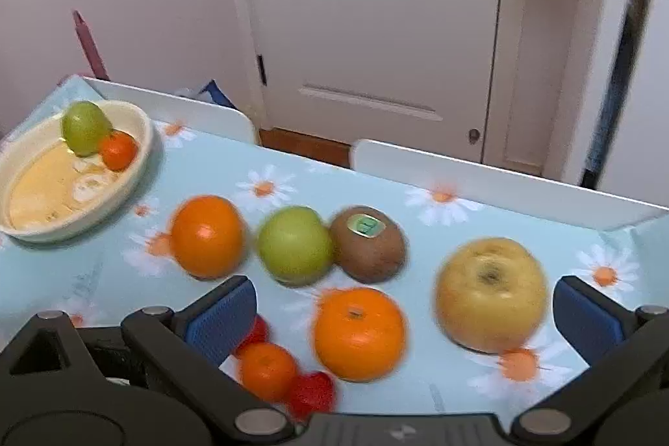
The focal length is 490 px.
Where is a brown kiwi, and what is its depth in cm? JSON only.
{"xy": [369, 243], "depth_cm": 32.6}
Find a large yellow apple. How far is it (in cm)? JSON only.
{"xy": [490, 294], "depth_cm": 27.1}
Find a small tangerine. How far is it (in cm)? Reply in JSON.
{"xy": [266, 372], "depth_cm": 25.6}
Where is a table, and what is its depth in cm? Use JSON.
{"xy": [622, 216], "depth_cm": 35.5}
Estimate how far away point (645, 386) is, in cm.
6.6
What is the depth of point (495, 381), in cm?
28.1
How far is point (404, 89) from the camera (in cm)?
145.8
